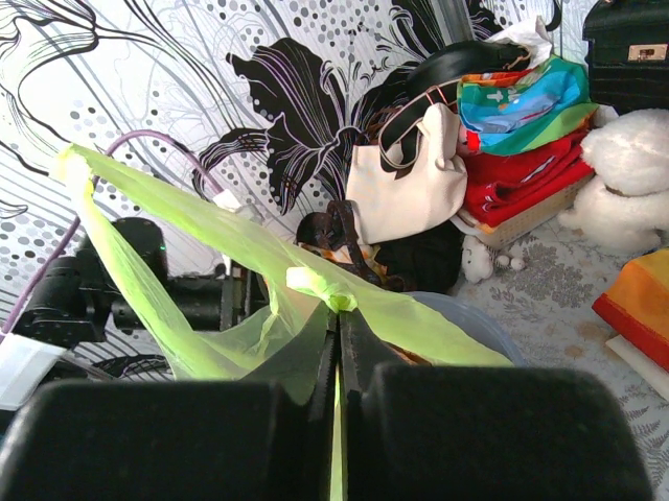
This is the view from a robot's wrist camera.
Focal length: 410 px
pixel (52, 237) depth: 71.0 centimeters
nearer of pixel (497, 220) and pixel (597, 439): pixel (597, 439)
depth reading for pixel (178, 24): 63.5 centimeters
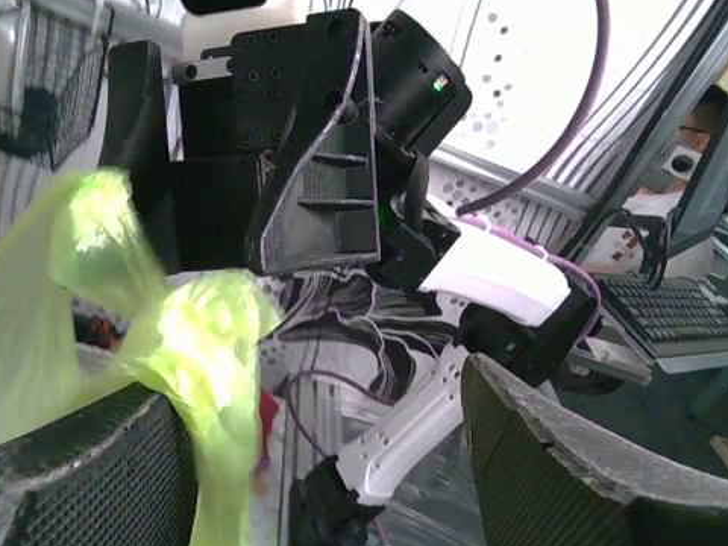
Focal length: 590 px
pixel (43, 467) depth: 6.8 centimeters
nearer of pixel (716, 72) and pixel (369, 493): pixel (369, 493)
depth reading for pixel (505, 176): 83.3 centimeters
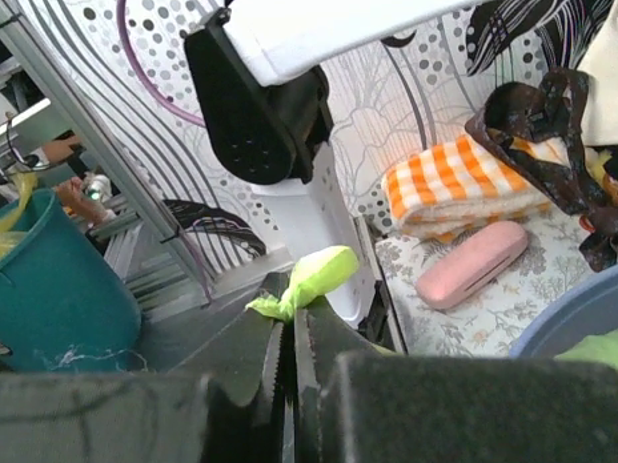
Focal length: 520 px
pixel (586, 165) depth: 68.1 centimeters
nearer of pixel (271, 7) and pixel (442, 40): pixel (271, 7)
depth reading for pixel (504, 325): 63.8 centimeters
